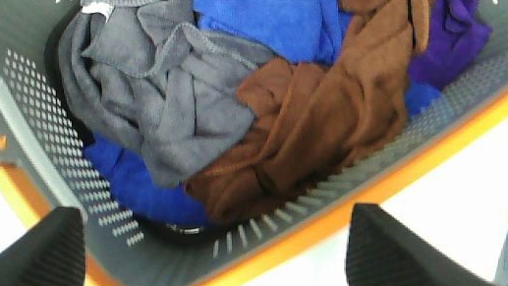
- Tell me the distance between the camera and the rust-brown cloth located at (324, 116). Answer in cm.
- Approx. 36.5 centimeters.
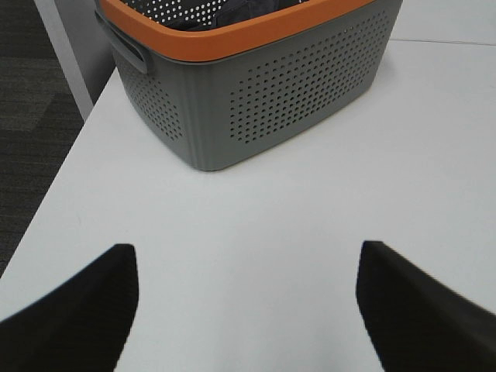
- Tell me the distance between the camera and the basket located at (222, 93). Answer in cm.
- Approx. 37.9 centimeters.
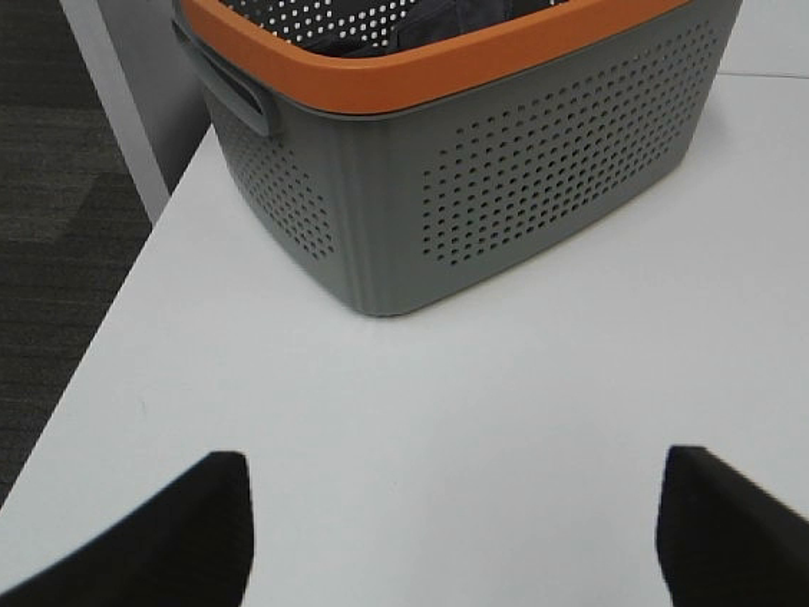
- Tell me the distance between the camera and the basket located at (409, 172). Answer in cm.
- Approx. 37.9 centimeters.
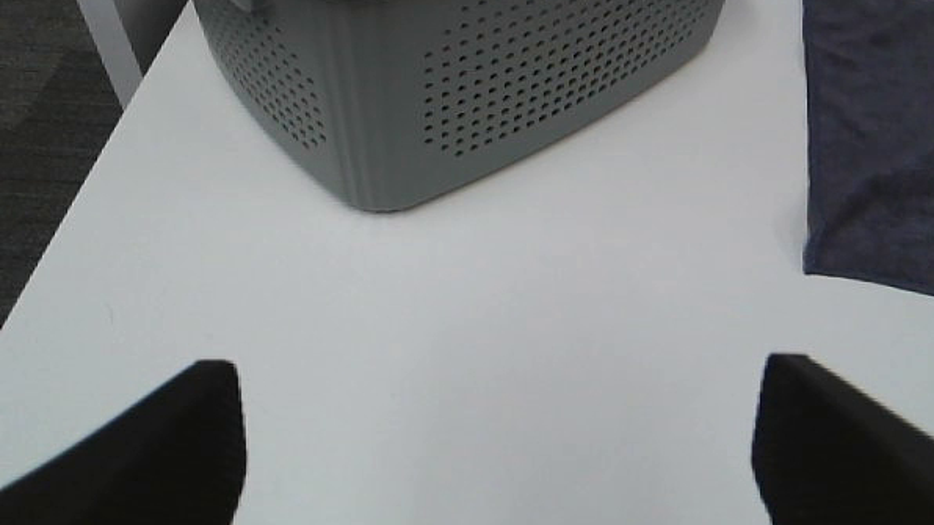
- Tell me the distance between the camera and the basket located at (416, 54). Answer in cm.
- Approx. 37.9 centimeters.
